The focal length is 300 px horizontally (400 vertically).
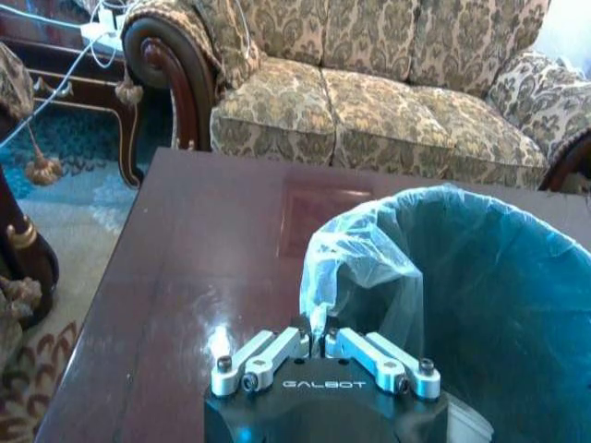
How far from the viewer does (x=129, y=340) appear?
1.561 ft

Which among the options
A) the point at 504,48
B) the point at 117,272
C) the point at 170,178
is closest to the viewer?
the point at 117,272

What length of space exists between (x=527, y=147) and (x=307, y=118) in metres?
1.095

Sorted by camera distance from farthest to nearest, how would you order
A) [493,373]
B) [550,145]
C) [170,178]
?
[550,145] → [170,178] → [493,373]

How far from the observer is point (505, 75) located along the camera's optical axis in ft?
5.795

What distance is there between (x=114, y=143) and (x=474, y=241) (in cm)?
178.7

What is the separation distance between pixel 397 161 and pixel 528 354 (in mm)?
1115

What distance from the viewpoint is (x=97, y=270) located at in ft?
3.939

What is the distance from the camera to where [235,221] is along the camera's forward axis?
0.702 m

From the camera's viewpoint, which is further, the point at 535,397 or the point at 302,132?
the point at 302,132

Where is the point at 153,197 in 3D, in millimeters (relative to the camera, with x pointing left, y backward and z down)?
(344, -713, -46)

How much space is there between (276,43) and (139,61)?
72.4cm

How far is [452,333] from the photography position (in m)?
0.324

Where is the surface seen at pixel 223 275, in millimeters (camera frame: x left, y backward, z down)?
(147, -594, 78)

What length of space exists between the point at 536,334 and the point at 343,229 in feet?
0.643

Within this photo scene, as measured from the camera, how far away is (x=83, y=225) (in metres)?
1.327

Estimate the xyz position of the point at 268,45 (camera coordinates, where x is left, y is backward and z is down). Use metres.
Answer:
(0.161, -1.605, -0.711)

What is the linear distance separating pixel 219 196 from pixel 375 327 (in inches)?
22.64

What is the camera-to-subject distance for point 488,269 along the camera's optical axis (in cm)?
29.0

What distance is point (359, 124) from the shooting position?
1282 millimetres

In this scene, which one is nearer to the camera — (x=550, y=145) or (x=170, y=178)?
(x=170, y=178)

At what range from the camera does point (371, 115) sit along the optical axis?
1322 millimetres

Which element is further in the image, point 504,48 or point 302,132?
point 504,48
